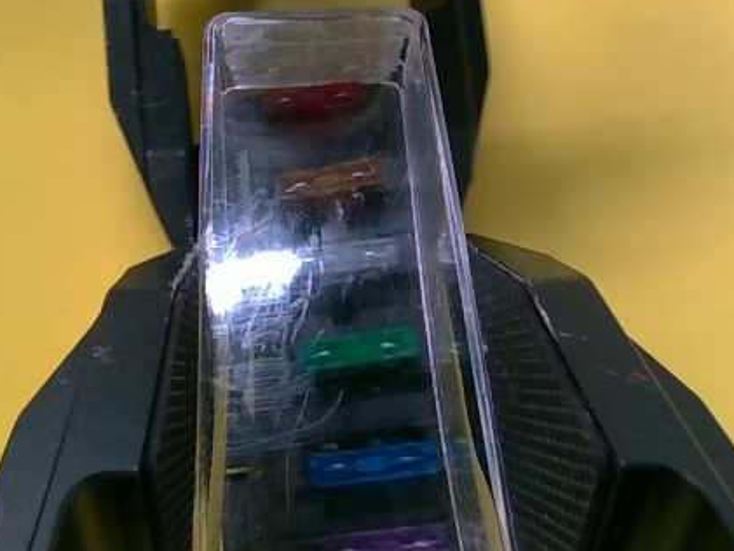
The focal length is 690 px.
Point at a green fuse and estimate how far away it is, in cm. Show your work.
Location: (398, 344)
Endpoints: (298, 359), (418, 342)
Span in the image = √((418 - 298)² + (359 - 342)²) = 121 px
Actual span ≈ 1.6 cm
Depth = focal length × actual span / span in the image = 690 × 1.6 / 121 = 9.1 cm
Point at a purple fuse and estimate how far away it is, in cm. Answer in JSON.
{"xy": [414, 544], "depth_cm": 8.1}
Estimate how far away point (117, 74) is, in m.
0.13
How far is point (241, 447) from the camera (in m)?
0.09
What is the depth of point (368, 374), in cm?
9.0
